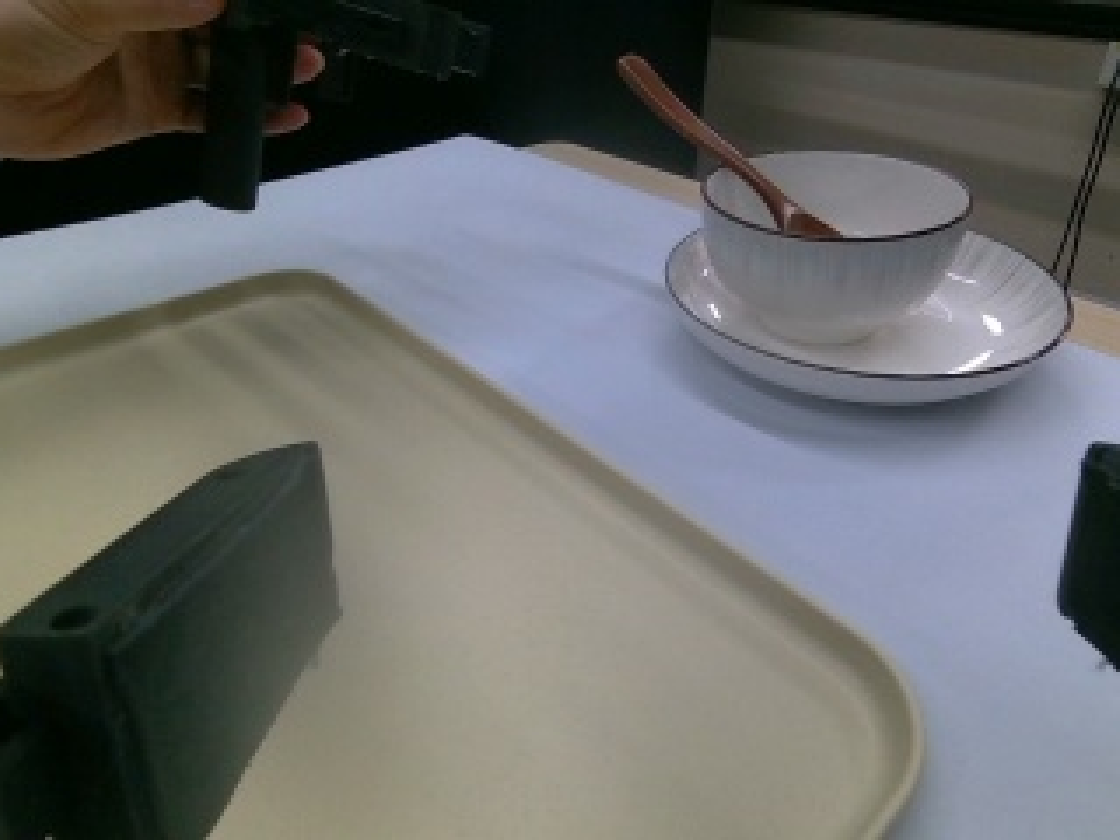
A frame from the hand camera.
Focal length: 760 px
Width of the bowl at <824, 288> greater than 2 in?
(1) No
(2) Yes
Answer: 2
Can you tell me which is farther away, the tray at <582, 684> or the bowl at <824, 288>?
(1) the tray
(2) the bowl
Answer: 2
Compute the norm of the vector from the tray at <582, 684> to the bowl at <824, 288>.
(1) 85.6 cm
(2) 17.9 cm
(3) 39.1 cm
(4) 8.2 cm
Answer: 2
